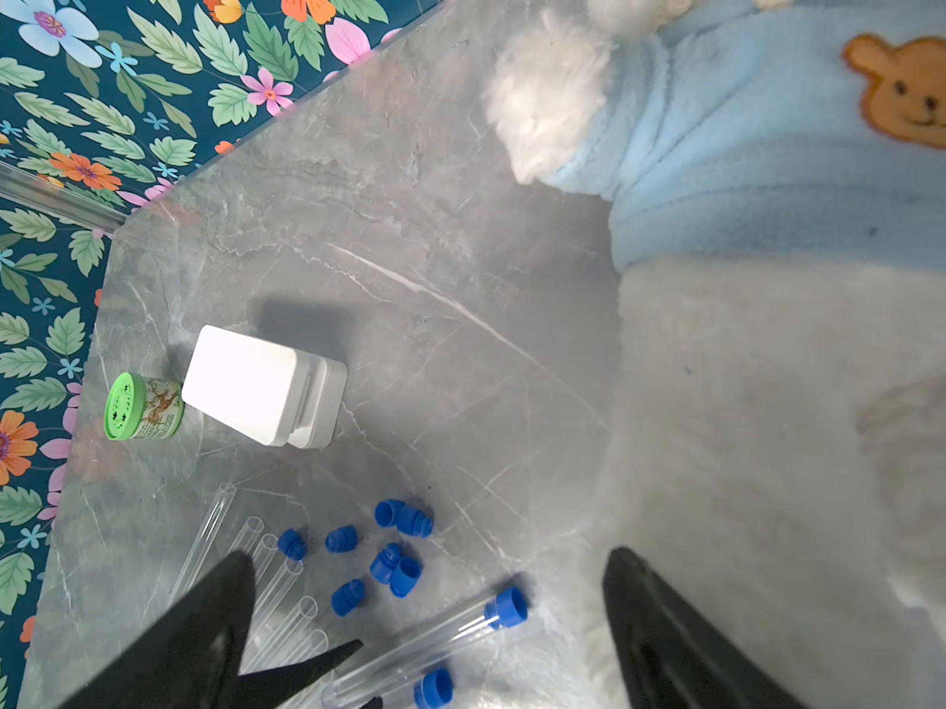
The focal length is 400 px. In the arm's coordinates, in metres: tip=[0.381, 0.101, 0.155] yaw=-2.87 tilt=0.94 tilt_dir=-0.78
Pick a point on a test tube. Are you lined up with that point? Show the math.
Test tube: pixel (465, 626)
Spot straight below the gripper: (575, 525)
Error right in the picture ≈ -0.067 m
Error up in the picture ≈ -0.055 m
Picture right, in the arm's axes = (cos(yaw), sin(yaw)) = (cos(-2.87), sin(-2.87)) = (-0.963, -0.268)
Picture up, in the arm's axes = (-sin(yaw), cos(yaw)) = (0.268, -0.963)
Move = error right · picture right + error up · picture up = -0.067 · (-0.963, -0.268) + (-0.055) · (0.268, -0.963) = (0.050, 0.071) m
Target = tip + move = (0.381, 0.101) + (0.050, 0.071) = (0.431, 0.172) m
Distance to move = √(0.050² + 0.071²) = 0.087 m
Lined up (within 0.02 m)? 0.087 ≥ 0.02, so no
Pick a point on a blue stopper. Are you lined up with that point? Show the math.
Blue stopper: pixel (347, 599)
Spot straight below the gripper: (575, 525)
Error right in the picture ≈ -0.148 m
Error up in the picture ≈ -0.051 m
Picture right, in the arm's axes = (cos(yaw), sin(yaw)) = (cos(-2.87), sin(-2.87)) = (-0.963, -0.268)
Picture up, in the arm's axes = (-sin(yaw), cos(yaw)) = (0.268, -0.963)
Move = error right · picture right + error up · picture up = -0.148 · (-0.963, -0.268) + (-0.051) · (0.268, -0.963) = (0.129, 0.089) m
Target = tip + move = (0.381, 0.101) + (0.129, 0.089) = (0.510, 0.190) m
Distance to move = √(0.129² + 0.089²) = 0.157 m
Lined up (within 0.02 m)? 0.157 ≥ 0.02, so no
